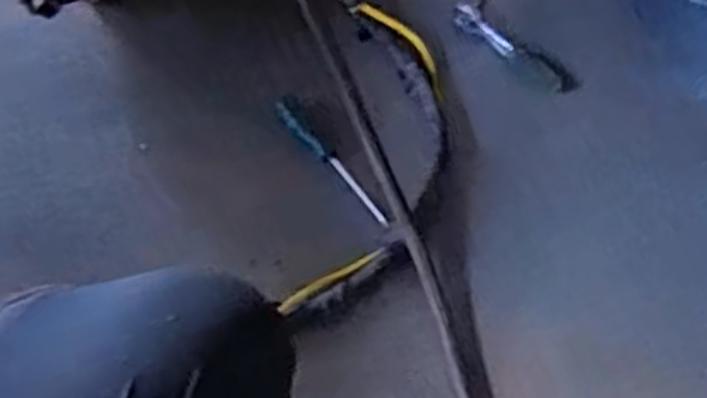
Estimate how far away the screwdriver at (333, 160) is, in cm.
96.5
